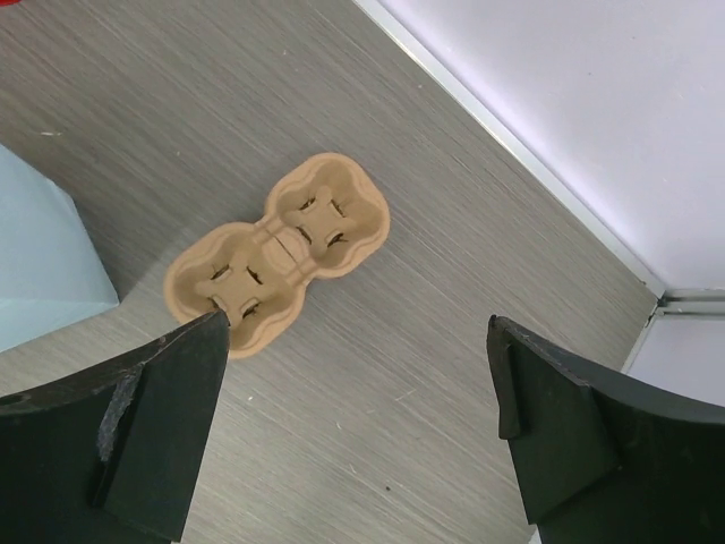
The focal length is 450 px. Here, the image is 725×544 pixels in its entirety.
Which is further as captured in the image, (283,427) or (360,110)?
(360,110)

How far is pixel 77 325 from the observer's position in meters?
0.397

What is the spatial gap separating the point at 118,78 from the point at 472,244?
1.346ft

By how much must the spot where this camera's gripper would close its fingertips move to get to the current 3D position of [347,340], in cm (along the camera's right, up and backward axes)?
(-1.5, -5.5, -32.3)

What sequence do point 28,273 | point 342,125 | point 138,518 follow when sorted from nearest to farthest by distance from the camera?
point 138,518 → point 28,273 → point 342,125

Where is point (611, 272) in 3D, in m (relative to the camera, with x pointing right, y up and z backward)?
(0.331, -0.001, -0.591)

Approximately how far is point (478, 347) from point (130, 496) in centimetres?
47.1

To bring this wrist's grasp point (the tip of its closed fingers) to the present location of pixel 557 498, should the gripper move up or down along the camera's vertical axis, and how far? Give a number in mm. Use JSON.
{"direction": "down", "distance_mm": 31}

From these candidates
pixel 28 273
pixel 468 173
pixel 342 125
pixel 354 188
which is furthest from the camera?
pixel 468 173

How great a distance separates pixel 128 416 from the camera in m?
0.086

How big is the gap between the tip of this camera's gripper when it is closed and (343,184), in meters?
0.302

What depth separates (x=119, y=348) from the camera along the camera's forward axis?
40.7 cm

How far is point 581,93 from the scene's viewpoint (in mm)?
469

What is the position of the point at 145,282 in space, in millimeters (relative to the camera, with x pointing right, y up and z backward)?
(-207, -11, -417)

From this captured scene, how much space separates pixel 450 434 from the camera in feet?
1.644

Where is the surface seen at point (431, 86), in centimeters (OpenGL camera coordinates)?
(8.0, 22.0, -52.7)

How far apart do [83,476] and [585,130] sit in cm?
56.3

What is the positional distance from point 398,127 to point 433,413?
327 millimetres

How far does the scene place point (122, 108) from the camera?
0.422 meters

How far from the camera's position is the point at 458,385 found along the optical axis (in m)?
0.508

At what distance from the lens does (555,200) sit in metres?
0.571

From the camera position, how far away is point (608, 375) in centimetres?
9.3

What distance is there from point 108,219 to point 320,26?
11.96 inches

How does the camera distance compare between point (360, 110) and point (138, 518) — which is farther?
point (360, 110)

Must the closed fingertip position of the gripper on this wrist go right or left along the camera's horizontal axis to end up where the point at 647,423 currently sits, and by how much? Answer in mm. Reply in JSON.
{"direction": "right", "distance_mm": 45}

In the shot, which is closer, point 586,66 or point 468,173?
point 586,66

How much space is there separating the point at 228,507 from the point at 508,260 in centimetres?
40.8
